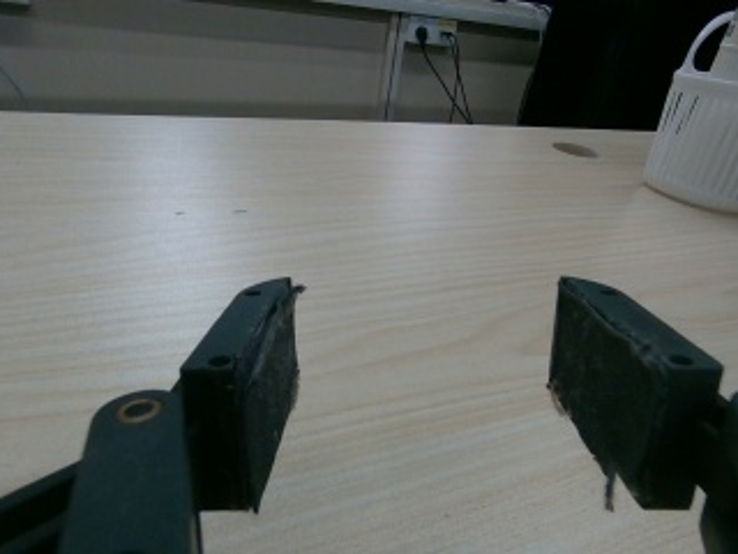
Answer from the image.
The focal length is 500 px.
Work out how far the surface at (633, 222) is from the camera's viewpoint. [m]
It's roughly 0.378 metres from the lens.

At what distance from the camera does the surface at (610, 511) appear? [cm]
I'd say 15.4 centimetres.

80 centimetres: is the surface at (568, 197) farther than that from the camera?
no

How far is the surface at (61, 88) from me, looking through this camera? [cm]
134.7 centimetres or so.

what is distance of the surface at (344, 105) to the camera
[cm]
Looks like 162.6 centimetres.

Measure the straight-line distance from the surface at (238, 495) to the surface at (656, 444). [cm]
6.0 centimetres or so.

